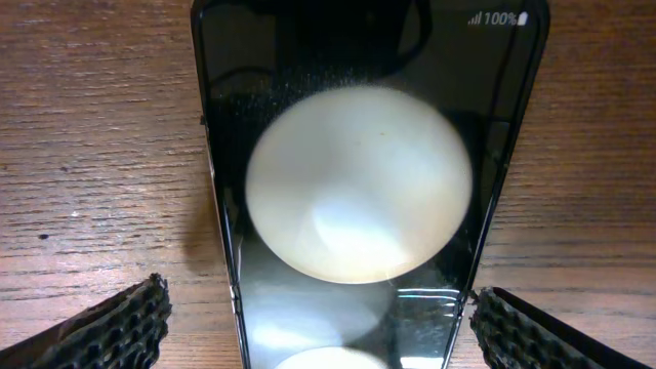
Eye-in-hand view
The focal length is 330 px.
**Question:** lateral offset of the phone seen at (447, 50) from the gripper fingers (meters)?
**Answer:** right: 0.026 m

**Question:** Distance from the jaw tips to the phone along the approach axis (meters)?
**Answer:** 0.006 m

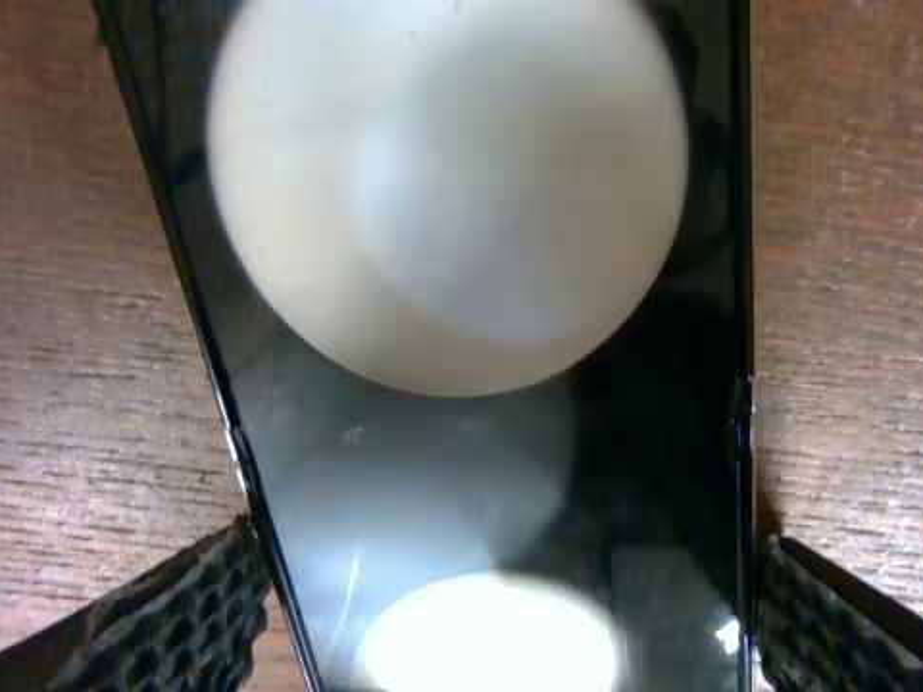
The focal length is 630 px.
**Question:** lateral offset of the phone from the gripper fingers (meters)?
**Answer:** left: 0.001 m

